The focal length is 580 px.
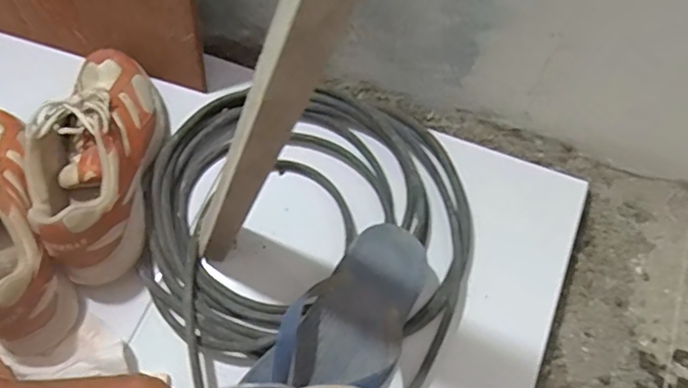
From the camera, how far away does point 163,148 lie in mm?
665

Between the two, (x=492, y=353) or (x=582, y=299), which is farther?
(x=582, y=299)

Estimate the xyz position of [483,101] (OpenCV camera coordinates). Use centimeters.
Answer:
(16.4, -10.9, 69.6)

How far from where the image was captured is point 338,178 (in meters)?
0.650

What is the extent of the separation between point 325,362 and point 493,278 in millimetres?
209

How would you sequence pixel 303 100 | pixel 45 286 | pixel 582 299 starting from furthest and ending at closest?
1. pixel 582 299
2. pixel 45 286
3. pixel 303 100

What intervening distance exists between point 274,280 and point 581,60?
383 mm

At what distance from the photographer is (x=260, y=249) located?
0.636 metres

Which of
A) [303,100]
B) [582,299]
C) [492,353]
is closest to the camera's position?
[303,100]

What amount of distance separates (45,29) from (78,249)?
1.235ft

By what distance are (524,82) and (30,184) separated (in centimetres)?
52.2

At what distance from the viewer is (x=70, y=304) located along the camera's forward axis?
1.894 feet

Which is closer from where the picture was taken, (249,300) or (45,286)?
(45,286)

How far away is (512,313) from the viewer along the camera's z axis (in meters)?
0.613

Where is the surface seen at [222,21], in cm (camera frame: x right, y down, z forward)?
(-15.7, -22.1, 74.1)

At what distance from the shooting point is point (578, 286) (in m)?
0.662

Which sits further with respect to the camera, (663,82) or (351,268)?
(663,82)

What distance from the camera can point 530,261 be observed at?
2.104 feet

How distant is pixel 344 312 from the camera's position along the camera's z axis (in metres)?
0.569

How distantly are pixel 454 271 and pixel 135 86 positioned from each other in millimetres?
411

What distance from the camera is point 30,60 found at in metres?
0.762

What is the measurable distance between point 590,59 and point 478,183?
0.572ft

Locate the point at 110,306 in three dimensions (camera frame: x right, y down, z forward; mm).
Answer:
(-256, 123, 614)
